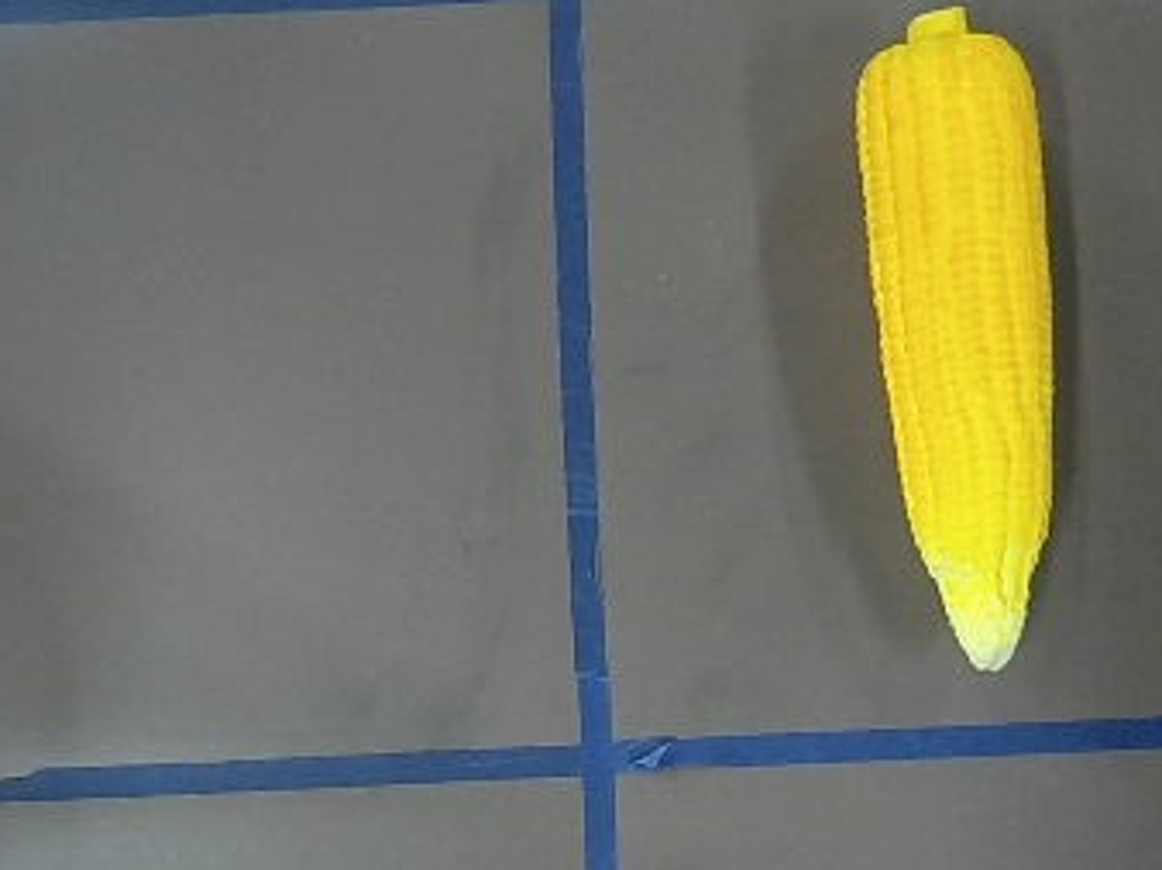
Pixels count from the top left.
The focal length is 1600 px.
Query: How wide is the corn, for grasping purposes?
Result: 0.048 meters
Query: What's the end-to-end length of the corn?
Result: 0.189 meters
